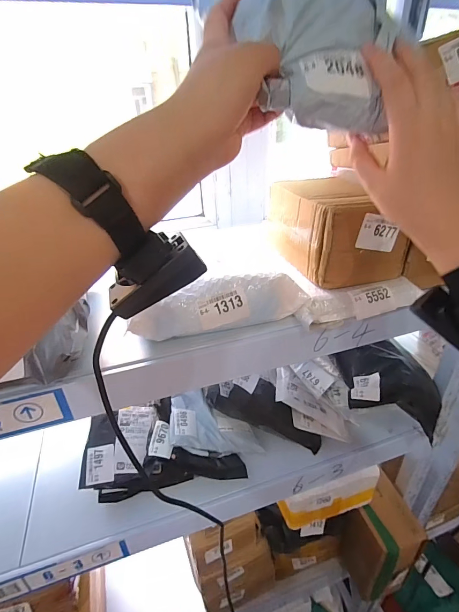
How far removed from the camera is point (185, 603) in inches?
32.35

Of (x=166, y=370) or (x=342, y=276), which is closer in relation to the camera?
(x=166, y=370)

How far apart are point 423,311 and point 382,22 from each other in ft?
0.802

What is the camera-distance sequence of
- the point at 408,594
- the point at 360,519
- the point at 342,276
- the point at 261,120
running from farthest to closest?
the point at 408,594 → the point at 360,519 → the point at 342,276 → the point at 261,120

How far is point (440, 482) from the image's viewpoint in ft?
2.538

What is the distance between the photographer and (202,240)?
653 millimetres

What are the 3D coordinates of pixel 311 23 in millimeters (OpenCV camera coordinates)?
(64, -222, 264)

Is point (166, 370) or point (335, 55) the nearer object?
point (335, 55)

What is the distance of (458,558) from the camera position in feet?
3.705

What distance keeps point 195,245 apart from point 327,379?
350 mm

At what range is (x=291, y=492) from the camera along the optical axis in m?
0.575

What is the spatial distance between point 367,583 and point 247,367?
0.758 metres

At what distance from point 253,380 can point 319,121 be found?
0.446m

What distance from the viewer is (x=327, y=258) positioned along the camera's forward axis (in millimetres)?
396

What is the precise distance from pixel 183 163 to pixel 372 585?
3.152 ft

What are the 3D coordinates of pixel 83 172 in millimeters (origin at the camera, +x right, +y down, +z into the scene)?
(-83, -76, 191)

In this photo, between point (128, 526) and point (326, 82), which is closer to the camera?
point (326, 82)

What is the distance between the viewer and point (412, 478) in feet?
2.478

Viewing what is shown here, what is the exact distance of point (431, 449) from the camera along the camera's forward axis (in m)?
0.713

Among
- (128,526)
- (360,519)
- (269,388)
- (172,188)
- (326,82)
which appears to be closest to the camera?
(172,188)

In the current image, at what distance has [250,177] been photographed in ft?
2.689

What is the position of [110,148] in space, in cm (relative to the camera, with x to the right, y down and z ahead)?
(-7.2, -9.5, 20.1)

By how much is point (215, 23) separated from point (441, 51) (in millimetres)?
253
